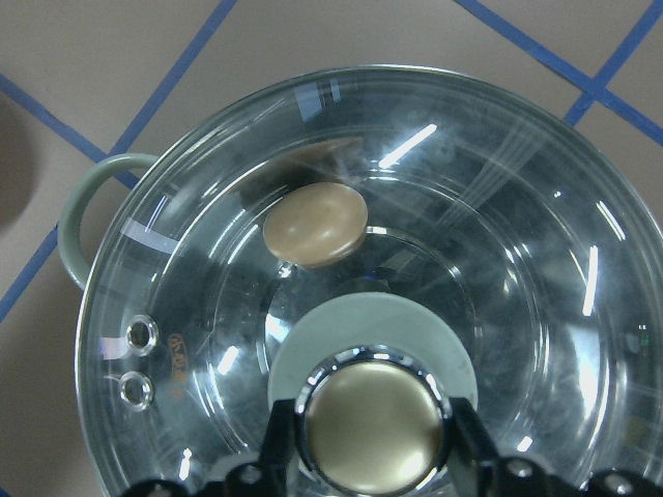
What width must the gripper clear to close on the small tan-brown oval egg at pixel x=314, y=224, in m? about 0.059m
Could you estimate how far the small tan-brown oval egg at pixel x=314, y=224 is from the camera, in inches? about 10.0in
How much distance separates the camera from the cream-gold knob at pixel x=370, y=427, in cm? about 13.0cm
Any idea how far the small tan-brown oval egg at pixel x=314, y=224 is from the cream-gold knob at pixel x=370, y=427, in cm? about 14.0cm
